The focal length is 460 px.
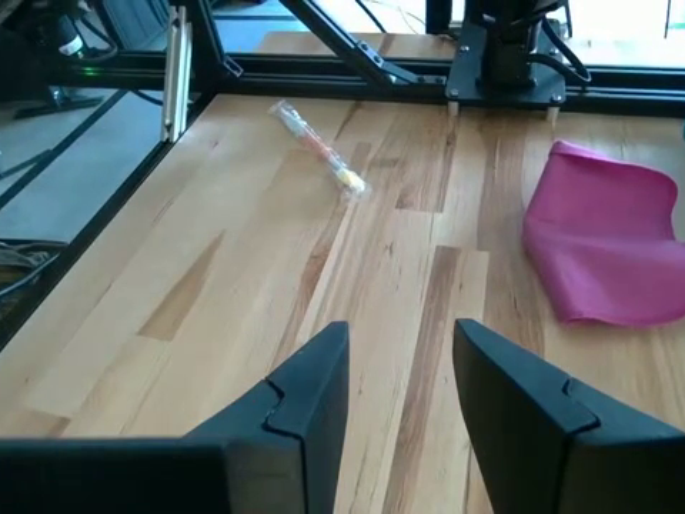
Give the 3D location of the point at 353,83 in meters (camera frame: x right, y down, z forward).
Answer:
(0.013, -0.206, 0.550)

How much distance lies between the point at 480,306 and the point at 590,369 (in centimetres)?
8.4

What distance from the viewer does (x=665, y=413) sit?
0.900ft

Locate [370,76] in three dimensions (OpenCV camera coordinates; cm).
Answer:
(3.3, -20.7, 52.9)

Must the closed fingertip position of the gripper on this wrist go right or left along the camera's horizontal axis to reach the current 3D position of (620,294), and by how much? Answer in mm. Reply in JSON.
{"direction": "right", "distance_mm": 179}

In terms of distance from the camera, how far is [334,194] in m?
0.448

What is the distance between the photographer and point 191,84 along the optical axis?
59.3 cm

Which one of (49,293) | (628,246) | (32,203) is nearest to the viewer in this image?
(628,246)

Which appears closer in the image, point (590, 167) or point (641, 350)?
point (641, 350)

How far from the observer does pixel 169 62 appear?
53.7 centimetres

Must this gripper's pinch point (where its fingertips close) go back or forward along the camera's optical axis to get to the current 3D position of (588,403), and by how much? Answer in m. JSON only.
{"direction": "back", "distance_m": 0.044}

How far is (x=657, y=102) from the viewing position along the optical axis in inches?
18.28

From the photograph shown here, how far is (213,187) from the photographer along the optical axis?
47.6 centimetres

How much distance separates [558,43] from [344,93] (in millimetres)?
241

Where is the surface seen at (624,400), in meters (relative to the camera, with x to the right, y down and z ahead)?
(0.178, 0.091, 0.283)

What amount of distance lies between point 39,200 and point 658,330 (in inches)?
83.37

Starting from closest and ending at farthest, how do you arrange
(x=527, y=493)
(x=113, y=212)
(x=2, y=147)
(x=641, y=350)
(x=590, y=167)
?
(x=527, y=493) → (x=641, y=350) → (x=590, y=167) → (x=113, y=212) → (x=2, y=147)

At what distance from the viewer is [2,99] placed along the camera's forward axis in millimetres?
2455

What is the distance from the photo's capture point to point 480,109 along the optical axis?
1.697ft

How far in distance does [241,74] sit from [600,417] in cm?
60.5

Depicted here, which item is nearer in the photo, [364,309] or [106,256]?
[364,309]

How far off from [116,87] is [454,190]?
1.660 feet

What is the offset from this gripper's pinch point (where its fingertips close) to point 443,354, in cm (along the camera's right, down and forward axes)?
(5.4, 5.0, 21.2)

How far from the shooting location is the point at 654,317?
0.304 metres

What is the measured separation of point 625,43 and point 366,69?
343mm

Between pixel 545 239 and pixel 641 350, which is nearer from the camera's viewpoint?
pixel 641 350

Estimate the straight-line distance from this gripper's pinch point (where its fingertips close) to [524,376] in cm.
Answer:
3.7
